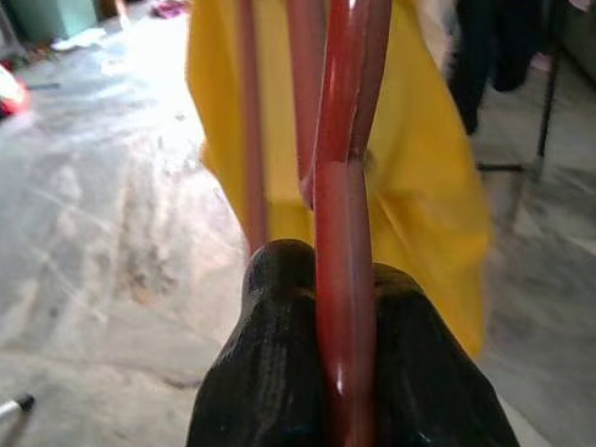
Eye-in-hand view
What's the camera's distance to pixel (425, 307)? Reply in plain English.
=> Depth: 7.0 cm.
Report the depth value at pixel (361, 395). Reply in plain English.
=> Around 6.1 cm.
What depth would a depth sensor at the camera report for pixel (428, 311)? Reply in plain English.
=> The camera is 6.9 cm from pixel (428, 311).
How far from pixel (428, 311) is pixel (361, 395)? Reply in plain English.
=> My estimate is 1.6 cm.
